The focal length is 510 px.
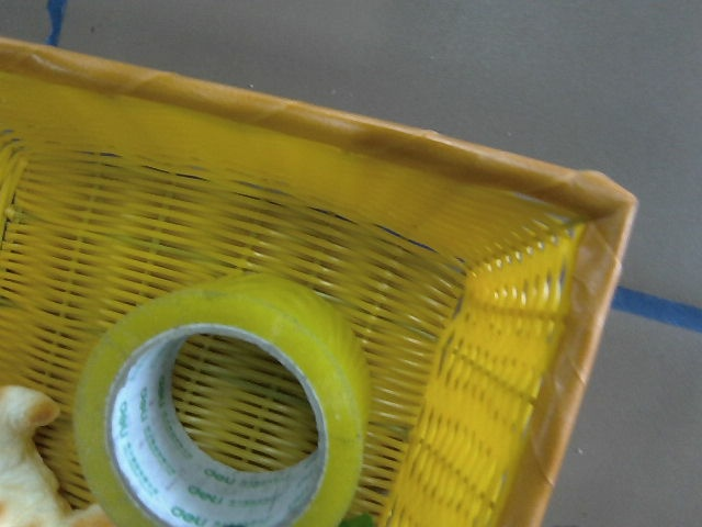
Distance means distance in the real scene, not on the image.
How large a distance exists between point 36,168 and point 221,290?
12.7cm

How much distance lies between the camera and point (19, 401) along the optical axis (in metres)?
0.224

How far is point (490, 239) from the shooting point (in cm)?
19.2

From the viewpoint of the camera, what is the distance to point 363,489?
22.9 cm

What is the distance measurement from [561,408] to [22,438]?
8.89 inches

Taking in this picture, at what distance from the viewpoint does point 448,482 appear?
197mm

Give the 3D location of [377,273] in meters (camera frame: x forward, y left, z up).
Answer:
(0.221, -0.011, -0.005)

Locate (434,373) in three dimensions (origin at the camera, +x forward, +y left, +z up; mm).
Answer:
(219, -36, -48)

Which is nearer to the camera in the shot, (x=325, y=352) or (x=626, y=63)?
(x=325, y=352)

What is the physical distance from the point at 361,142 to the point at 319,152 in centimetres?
1.8

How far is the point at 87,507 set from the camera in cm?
24.4

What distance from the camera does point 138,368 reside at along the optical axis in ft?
0.637

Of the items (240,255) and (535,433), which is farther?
(240,255)

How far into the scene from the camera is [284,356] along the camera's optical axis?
177 mm

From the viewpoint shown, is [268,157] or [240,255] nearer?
[268,157]

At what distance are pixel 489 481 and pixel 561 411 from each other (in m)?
0.038

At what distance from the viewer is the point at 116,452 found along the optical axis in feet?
0.632

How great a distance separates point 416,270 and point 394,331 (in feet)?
0.093

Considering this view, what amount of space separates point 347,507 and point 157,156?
16.3 centimetres

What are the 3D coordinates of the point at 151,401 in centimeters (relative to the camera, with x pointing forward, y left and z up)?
(21.8, 8.6, -6.0)

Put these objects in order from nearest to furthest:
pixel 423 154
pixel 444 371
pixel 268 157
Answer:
pixel 423 154
pixel 268 157
pixel 444 371

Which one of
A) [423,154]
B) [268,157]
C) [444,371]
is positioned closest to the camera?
[423,154]

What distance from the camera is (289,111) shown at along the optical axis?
16.3 cm
